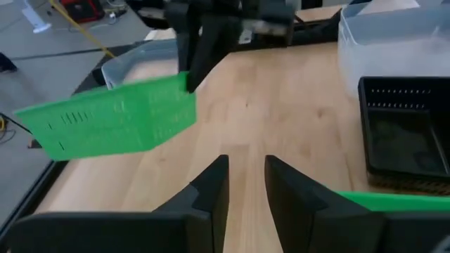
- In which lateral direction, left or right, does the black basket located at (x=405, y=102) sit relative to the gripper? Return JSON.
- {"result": "right"}
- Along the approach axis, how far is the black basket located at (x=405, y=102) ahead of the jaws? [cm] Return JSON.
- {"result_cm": 23}
